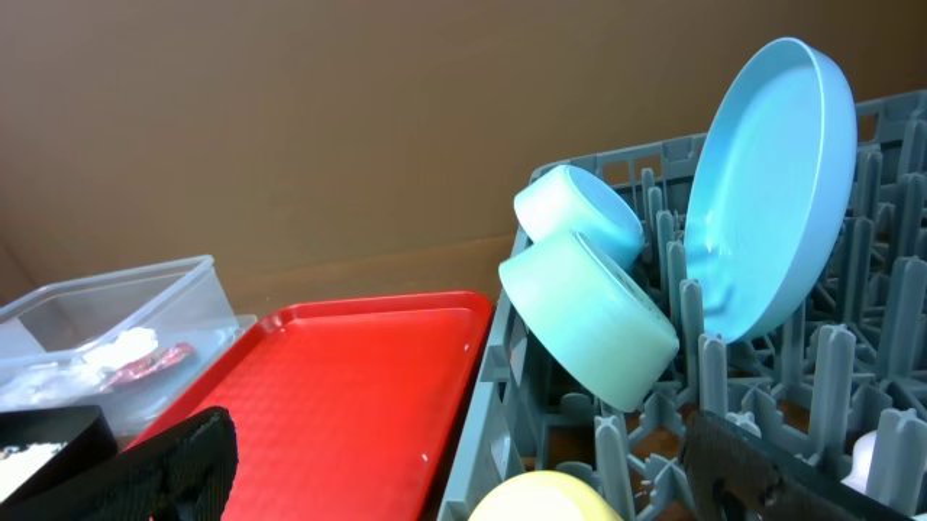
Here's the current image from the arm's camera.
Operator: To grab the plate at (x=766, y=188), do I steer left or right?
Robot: right
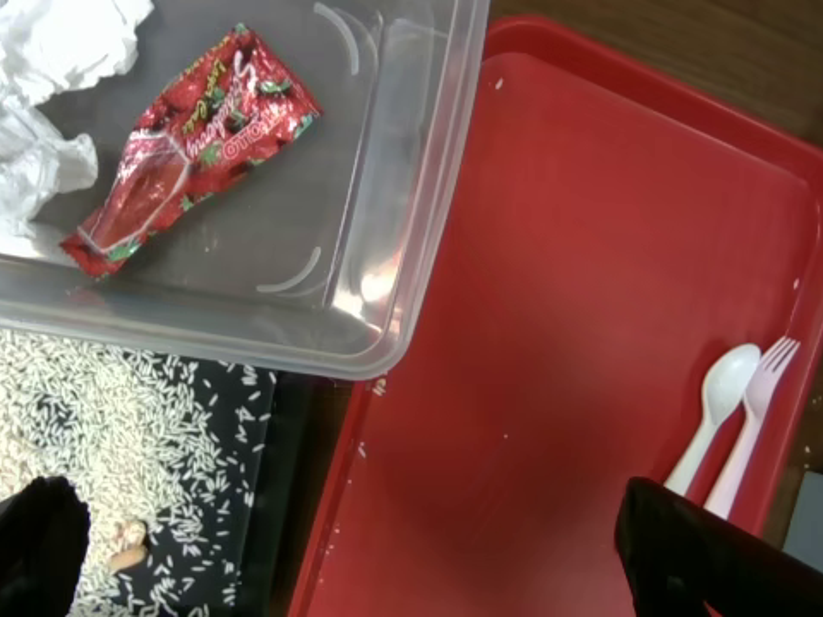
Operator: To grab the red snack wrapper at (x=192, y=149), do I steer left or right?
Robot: left
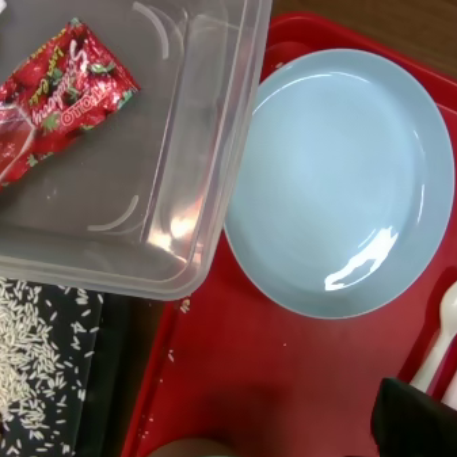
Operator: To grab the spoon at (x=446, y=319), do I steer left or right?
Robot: right
